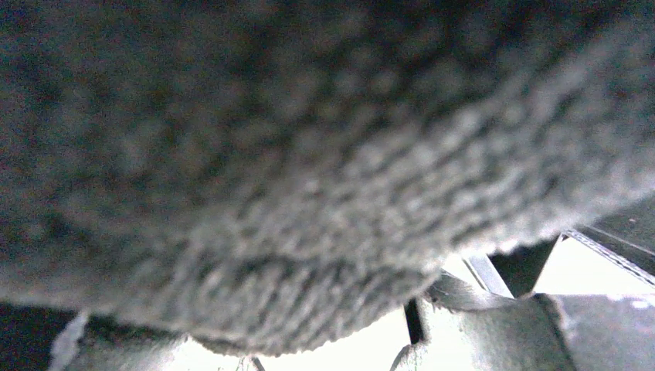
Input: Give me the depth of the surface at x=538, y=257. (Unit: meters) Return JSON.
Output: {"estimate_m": 0.23}
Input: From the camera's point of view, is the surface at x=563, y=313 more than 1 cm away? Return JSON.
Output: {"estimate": true}
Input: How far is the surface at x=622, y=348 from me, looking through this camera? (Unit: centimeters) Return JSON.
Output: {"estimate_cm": 3}
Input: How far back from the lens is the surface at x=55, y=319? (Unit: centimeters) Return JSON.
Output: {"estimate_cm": 3}
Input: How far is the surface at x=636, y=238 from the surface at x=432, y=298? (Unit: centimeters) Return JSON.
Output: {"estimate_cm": 7}
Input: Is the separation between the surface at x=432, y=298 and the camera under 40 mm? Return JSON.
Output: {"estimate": false}
